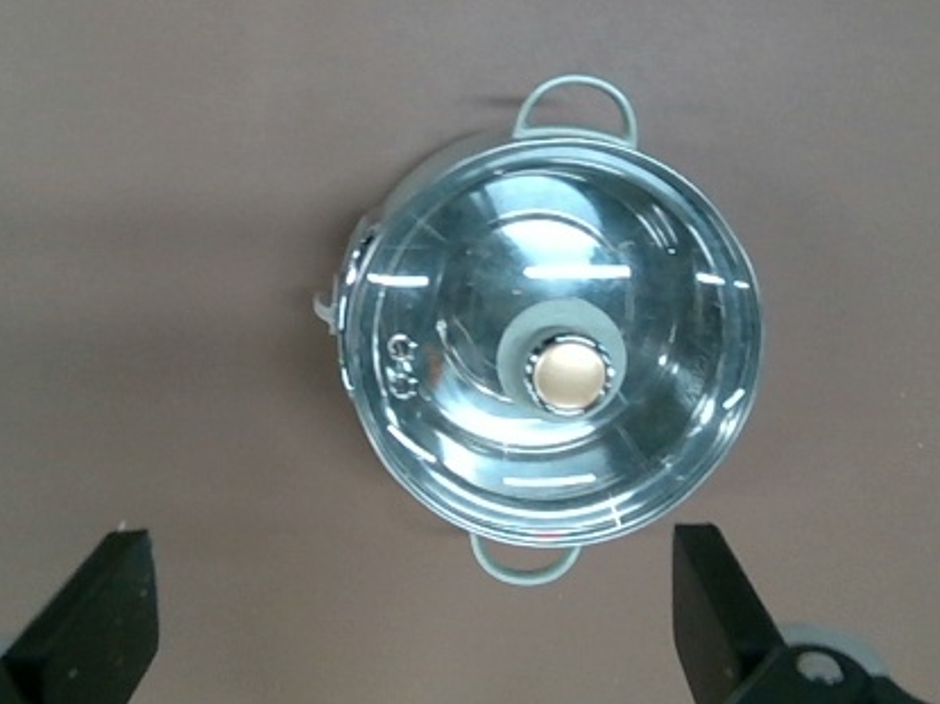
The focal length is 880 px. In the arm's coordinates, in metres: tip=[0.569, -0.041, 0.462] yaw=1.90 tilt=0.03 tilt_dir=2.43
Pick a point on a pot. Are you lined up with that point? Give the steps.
Pot: pixel (540, 311)
Going straight down, the gripper lands at: (432, 254)
Error right in the picture ~ 0.060 m
Error up in the picture ~ -0.020 m
Picture right, in the arm's axes = (cos(yaw), sin(yaw)) = (cos(1.90), sin(1.90)) = (-0.323, 0.946)
Picture up, in the arm's axes = (-sin(yaw), cos(yaw)) = (-0.946, -0.323)
Move = error right * picture right + error up * picture up = 0.060 * (-0.323, 0.946) + (-0.020) * (-0.946, -0.323) = (0.000, 0.063) m
Target = tip + move = (0.569, -0.041) + (0.000, 0.063) = (0.569, 0.022) m
Length of the move = sqrt(0.000**2 + 0.063**2) = 0.063 m
Lined up (within 0.02 m)? 0.063 >= 0.02, so no
